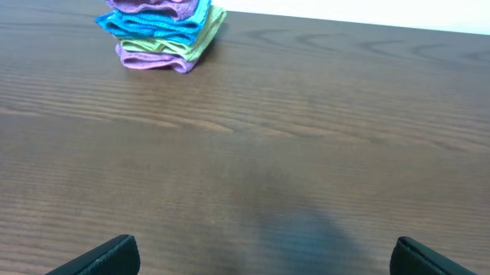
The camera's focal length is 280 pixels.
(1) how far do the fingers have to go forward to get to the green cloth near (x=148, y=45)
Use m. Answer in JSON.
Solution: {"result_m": 0.31}
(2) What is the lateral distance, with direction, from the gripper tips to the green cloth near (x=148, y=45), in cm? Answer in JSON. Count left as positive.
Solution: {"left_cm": 15}
